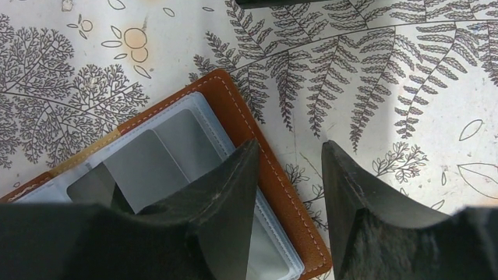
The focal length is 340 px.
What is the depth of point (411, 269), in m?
0.05
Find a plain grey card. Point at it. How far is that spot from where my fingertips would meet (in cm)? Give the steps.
Where the fingertips would meet: at (289, 149), depth: about 14.9 cm
Plain grey card: at (143, 166), depth: about 15.1 cm
Forward = object depth - fingertip depth = 15.1 - 14.9 = 0.2 cm
Right of the fingertips: about -6.6 cm
Down from the fingertips: about 0.8 cm
Total distance = sqrt(forward^2 + right^2 + down^2) = sqrt(0.2^2 + (-6.6)^2 + 0.8^2) = 6.7 cm
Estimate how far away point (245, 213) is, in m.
0.11
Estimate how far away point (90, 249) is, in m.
0.03
